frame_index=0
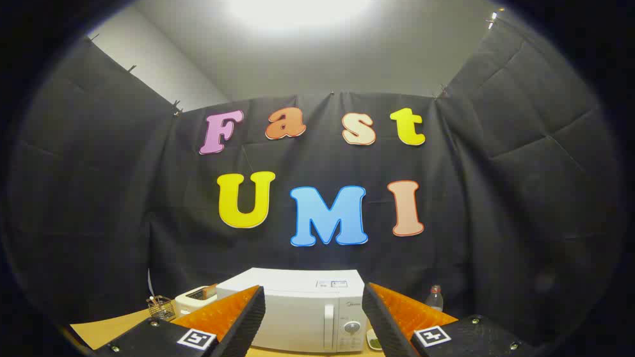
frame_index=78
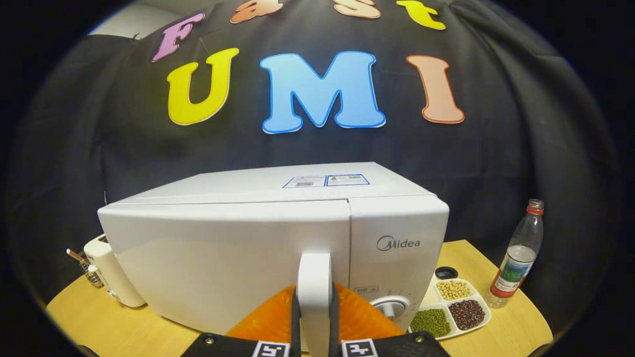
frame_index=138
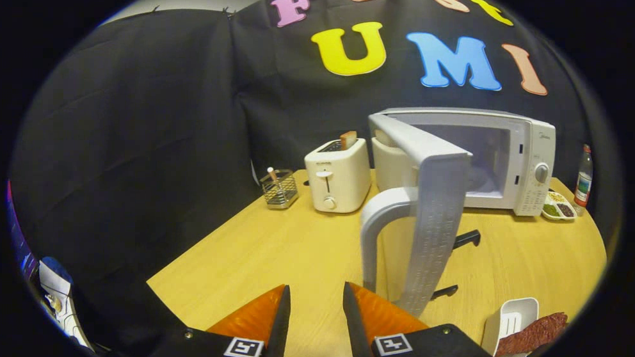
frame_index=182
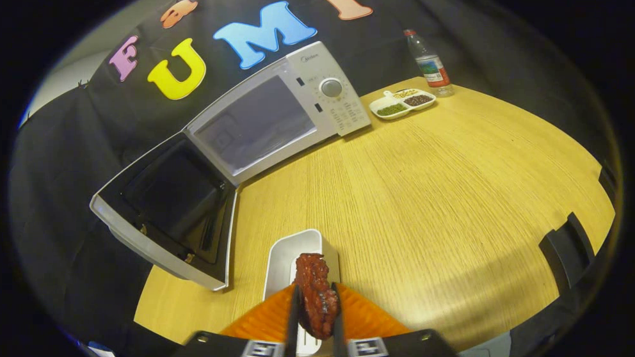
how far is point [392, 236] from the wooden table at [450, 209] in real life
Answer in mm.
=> My estimate is 76 millimetres.
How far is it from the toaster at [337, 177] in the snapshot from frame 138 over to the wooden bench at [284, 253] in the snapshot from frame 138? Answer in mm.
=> Roughly 215 millimetres.
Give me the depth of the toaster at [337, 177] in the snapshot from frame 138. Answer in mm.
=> Close to 452 millimetres.
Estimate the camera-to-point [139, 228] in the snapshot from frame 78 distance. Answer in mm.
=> I'd estimate 130 millimetres.
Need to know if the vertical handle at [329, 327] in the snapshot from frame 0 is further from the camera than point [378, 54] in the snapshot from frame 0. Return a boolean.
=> False
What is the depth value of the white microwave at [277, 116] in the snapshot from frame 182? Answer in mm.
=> 422 millimetres or so.
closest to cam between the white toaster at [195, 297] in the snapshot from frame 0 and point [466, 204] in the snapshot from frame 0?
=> The white toaster at [195, 297] in the snapshot from frame 0.
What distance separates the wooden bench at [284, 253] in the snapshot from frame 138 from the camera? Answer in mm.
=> About 388 millimetres from the camera.
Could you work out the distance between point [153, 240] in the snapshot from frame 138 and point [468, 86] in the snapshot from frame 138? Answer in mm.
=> Somewhere around 1357 millimetres.
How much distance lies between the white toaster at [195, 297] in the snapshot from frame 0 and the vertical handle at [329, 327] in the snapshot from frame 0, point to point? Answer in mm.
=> Around 425 millimetres, point to point.
